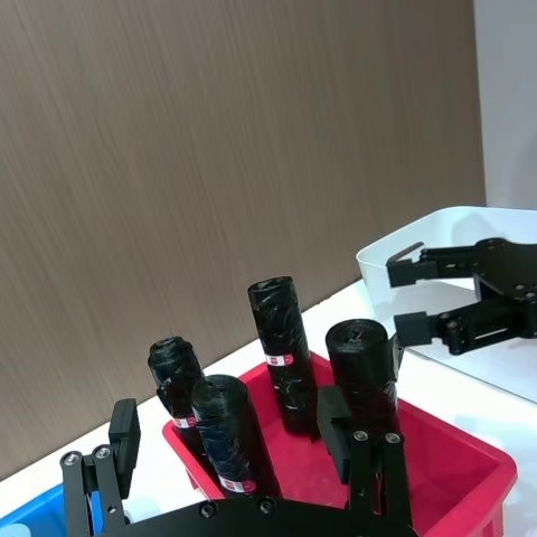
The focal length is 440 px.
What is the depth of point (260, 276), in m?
0.653
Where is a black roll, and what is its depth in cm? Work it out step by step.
Pixel: (224, 411)
Edge pixels: (205, 448), (260, 430)
Apparent size = sqrt((260 - 205)^2 + (448 - 430)^2) = 58 px
Actual size: about 4.1 cm
Distance = focal length * actual size / apparent size = 440 * 4.1 / 58 = 31.1 cm
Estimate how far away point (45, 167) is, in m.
0.495
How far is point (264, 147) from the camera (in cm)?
61.5
